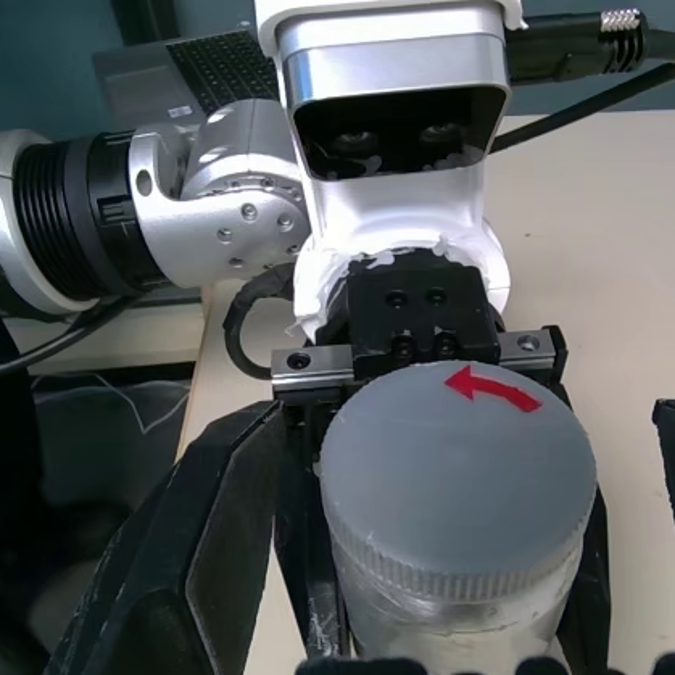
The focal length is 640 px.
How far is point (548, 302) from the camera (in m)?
0.425
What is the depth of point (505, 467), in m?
0.120
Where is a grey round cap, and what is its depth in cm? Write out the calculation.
Pixel: (459, 466)
Edge pixels: (321, 481), (595, 481)
Size in pixels = 595 − 321 = 274 px
Actual size ≈ 5.1 cm
Depth = focal length × actual size ÷ size in pixels = 640 × 5.1 ÷ 274 = 11.9 cm
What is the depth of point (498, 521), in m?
0.112
